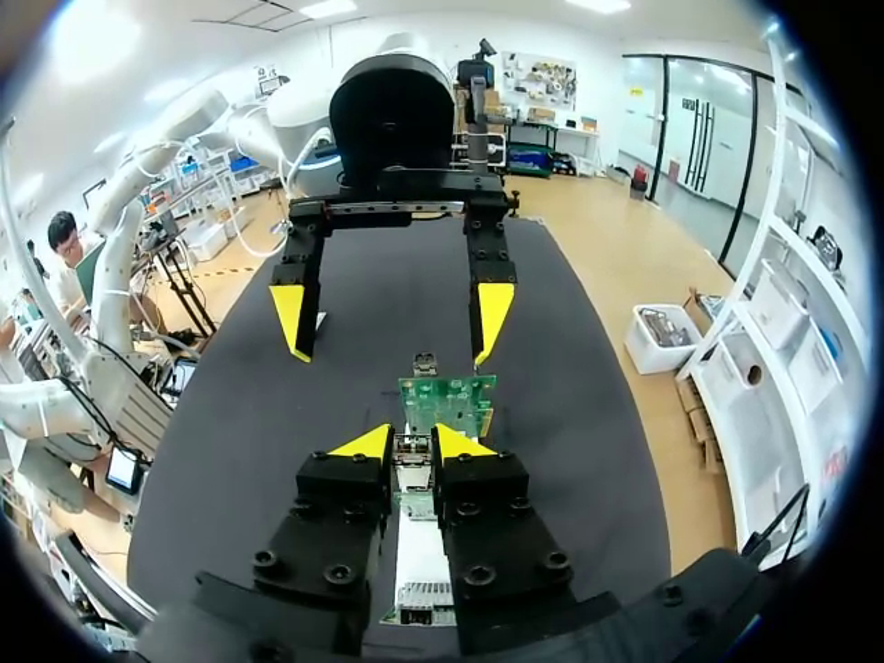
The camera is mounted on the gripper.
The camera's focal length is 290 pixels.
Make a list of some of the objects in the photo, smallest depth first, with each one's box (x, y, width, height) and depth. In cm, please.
white plastic bin: [624, 304, 78, 70], 107.7 cm
white plastic bin: [188, 224, 40, 37], 216.1 cm
cardboard box: [528, 106, 27, 17], 305.0 cm

